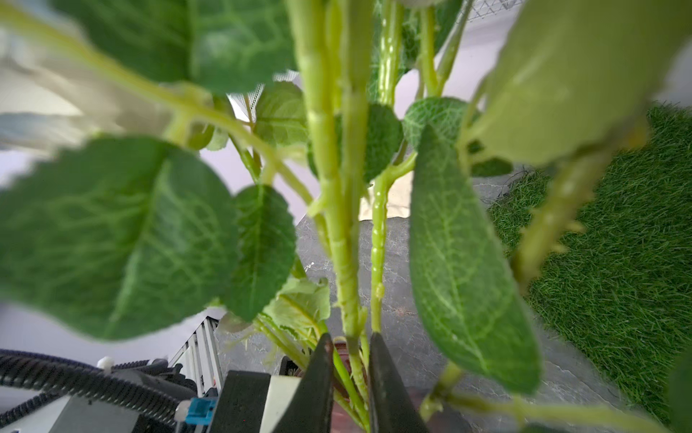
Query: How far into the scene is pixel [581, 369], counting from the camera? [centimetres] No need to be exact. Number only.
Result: 25
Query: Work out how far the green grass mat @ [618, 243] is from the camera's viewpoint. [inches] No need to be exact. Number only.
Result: 11
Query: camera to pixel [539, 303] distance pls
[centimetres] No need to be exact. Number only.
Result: 29
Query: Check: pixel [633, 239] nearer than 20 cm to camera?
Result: no
